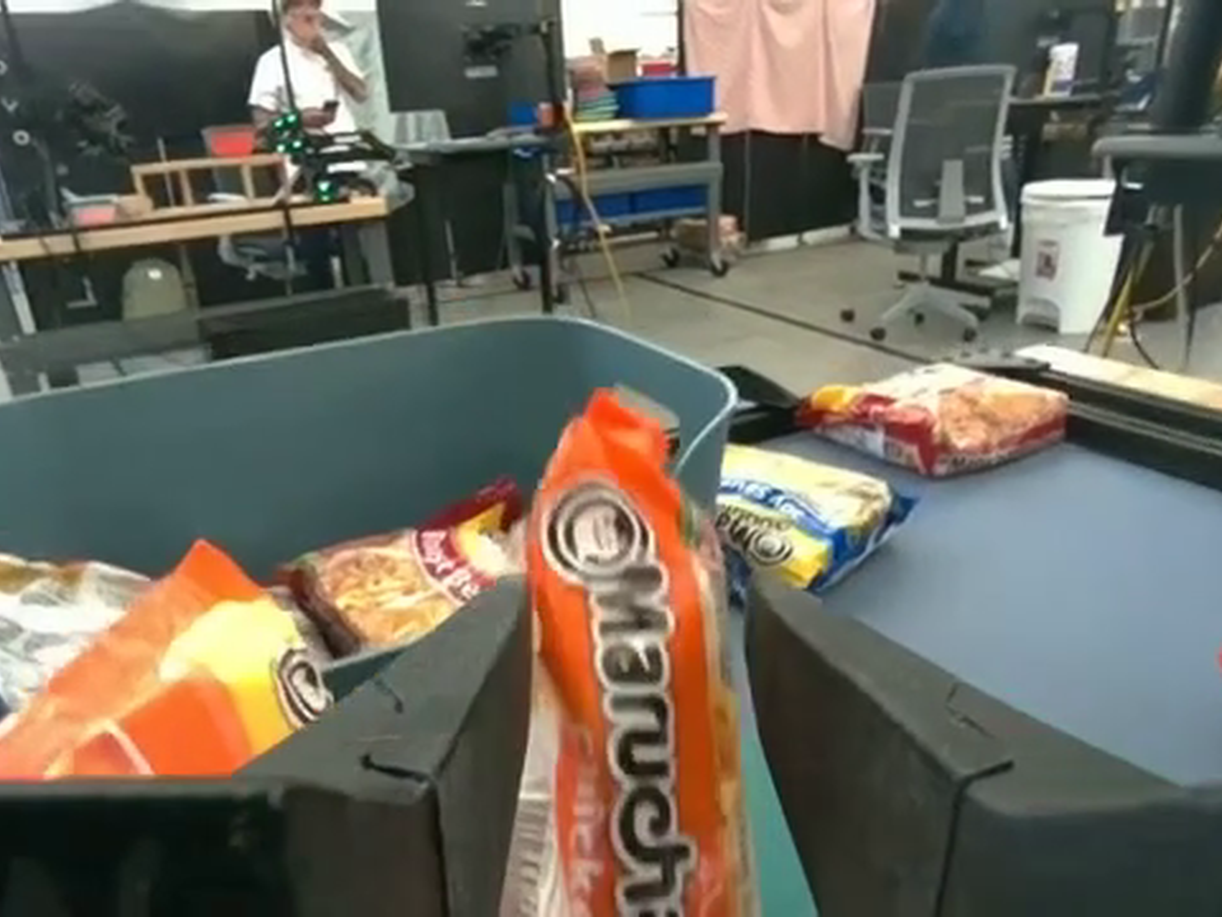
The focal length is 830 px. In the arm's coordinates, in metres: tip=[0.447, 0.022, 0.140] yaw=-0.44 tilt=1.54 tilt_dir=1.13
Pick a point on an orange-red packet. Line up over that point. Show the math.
Orange-red packet: at (650, 831)
Where the gripper would land: (641, 609)
Gap right in the picture ≈ 0.000 m
Gap up in the picture ≈ -0.020 m
Picture right, in the arm's axes = (cos(yaw), sin(yaw)) = (cos(-0.44), sin(-0.44)) = (0.905, -0.426)
Picture up, in the arm's axes = (-sin(yaw), cos(yaw)) = (0.426, 0.905)
Move = gap right × picture right + gap up × picture up = 0.000 × (0.905, -0.426) + (-0.020) × (0.426, 0.905) = (-0.009, -0.018) m
New position = tip + move = (0.447, 0.022) + (-0.009, -0.018) = (0.438, 0.004) m
Length of the move = √((-0.009)² + (-0.018)²) = 0.02012 m
Lined up to begin with (within 0.02 m)? 0.02012 ≥ 0.02, so no
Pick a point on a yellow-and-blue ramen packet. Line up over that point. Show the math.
Yellow-and-blue ramen packet: at (808, 513)
Where the gripper would land: (641, 609)
Gap right in the picture ≈ 0.103 m
Gap up in the picture ≈ 0.256 m
Picture right, in the arm's axes = (cos(yaw), sin(yaw)) = (cos(-0.44), sin(-0.44)) = (0.905, -0.426)
Picture up, in the arm's axes = (-sin(yaw), cos(yaw)) = (0.426, 0.905)
Move = gap right × picture right + gap up × picture up = 0.103 × (0.905, -0.426) + 0.256 × (0.426, 0.905) = (0.202, 0.188) m
New position = tip + move = (0.447, 0.022) + (0.202, 0.188) = (0.649, 0.210) m
Length of the move = √(0.202² + 0.188²) = 0.276 m
Lined up to begin with (within 0.02 m)? 0.276 ≥ 0.02, so no
